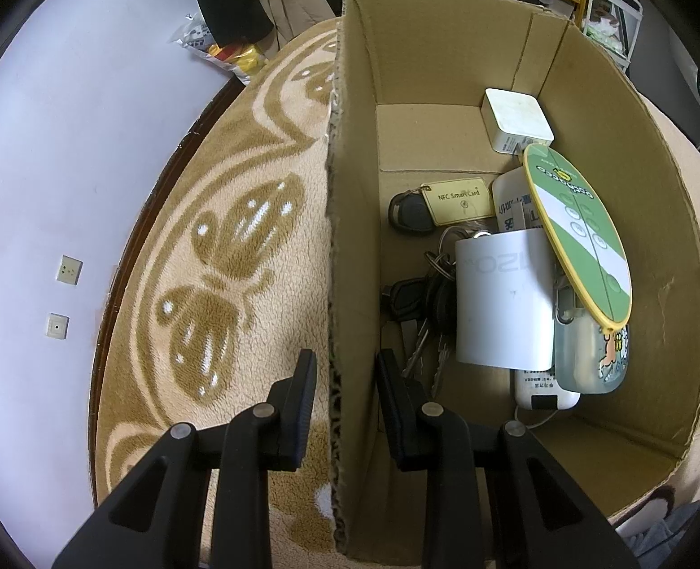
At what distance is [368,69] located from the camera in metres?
0.13

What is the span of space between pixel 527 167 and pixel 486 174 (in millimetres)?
57

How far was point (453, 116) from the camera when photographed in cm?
17.6

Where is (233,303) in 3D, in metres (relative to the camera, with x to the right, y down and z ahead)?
(-0.088, 0.014, 0.197)

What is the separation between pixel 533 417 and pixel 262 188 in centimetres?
26.2

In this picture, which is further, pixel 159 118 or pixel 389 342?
pixel 159 118

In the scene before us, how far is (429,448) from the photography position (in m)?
0.06

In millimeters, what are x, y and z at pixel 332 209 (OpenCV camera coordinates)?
(-4, -18, 63)

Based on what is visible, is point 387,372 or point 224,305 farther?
point 224,305

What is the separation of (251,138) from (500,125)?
8.99 inches

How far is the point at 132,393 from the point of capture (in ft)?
0.67

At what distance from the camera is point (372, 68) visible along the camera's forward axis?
150 mm

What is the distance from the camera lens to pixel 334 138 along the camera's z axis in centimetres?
6.5

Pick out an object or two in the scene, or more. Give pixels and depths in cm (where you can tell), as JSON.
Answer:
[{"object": "tagged car key", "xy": [410, 212], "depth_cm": 15.9}, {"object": "white square adapter", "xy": [518, 120], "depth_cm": 14.2}, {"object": "cardboard box", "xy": [619, 182]}, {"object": "translucent cartoon-printed case", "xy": [589, 353]}, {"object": "green oval case", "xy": [578, 232], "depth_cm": 8.6}]

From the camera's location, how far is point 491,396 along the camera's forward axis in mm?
138

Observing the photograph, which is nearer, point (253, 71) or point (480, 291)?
point (480, 291)

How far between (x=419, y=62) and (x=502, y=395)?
22.3 centimetres

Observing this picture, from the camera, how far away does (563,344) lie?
0.297 ft
